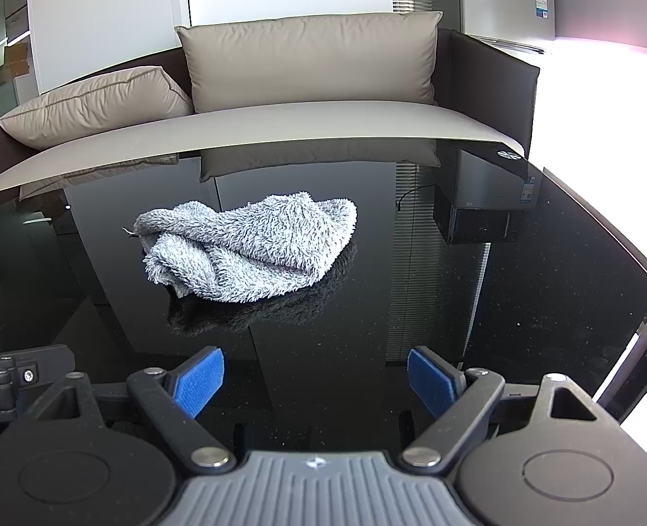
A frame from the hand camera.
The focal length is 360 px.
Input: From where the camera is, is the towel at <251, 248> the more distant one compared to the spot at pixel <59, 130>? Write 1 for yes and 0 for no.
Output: 0
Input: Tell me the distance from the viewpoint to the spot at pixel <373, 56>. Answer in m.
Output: About 1.095 meters from the camera.
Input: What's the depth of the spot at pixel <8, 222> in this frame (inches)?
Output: Depth: 17.9 inches.
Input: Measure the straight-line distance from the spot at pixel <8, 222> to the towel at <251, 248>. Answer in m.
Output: Looks like 0.559 meters.
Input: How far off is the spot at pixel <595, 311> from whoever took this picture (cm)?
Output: I'd estimate 20.3 centimeters.
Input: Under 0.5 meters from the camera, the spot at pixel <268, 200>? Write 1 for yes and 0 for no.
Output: 1
